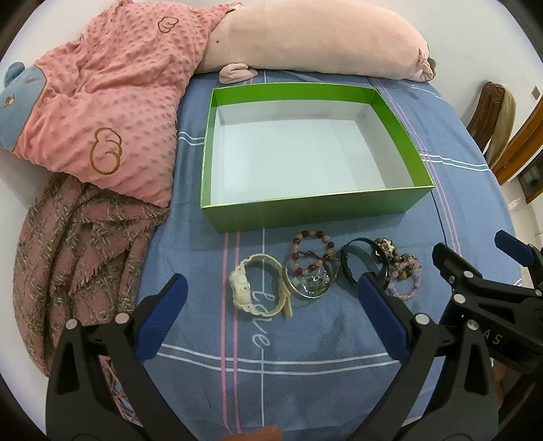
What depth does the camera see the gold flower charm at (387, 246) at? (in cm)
22.8 cm from the camera.
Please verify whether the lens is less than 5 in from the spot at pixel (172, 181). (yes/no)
No
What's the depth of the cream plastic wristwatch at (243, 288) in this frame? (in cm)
Roughly 18.8 cm.
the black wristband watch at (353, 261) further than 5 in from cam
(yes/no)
Yes
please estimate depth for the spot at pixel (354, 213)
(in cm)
I'd say 24.9 cm.
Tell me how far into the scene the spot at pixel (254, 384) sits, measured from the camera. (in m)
Estimated at 0.179 m.
